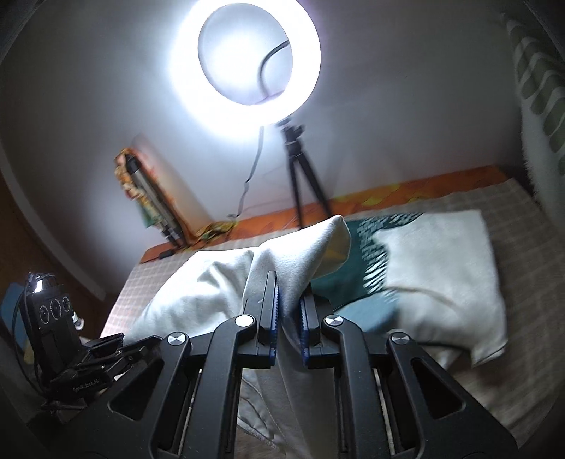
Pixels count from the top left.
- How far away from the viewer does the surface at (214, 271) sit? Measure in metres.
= 0.21
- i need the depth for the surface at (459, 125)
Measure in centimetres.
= 32
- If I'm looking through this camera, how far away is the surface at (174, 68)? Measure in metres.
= 0.32
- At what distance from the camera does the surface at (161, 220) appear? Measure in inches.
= 21
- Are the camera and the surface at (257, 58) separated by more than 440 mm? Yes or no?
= No.
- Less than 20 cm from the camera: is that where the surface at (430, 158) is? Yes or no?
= No.
